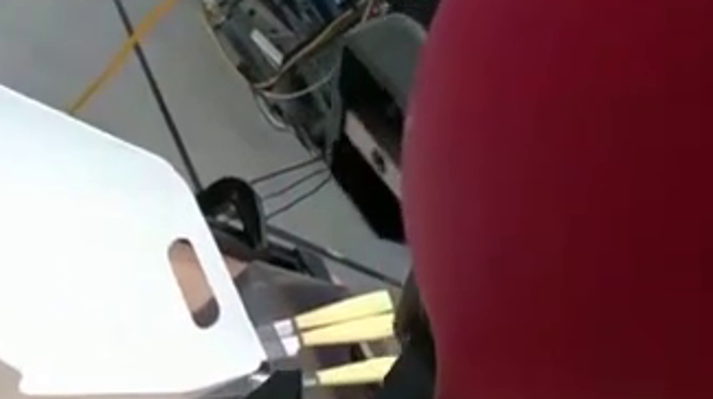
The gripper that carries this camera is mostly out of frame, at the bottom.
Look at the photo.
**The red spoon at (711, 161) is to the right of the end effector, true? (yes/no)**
Yes

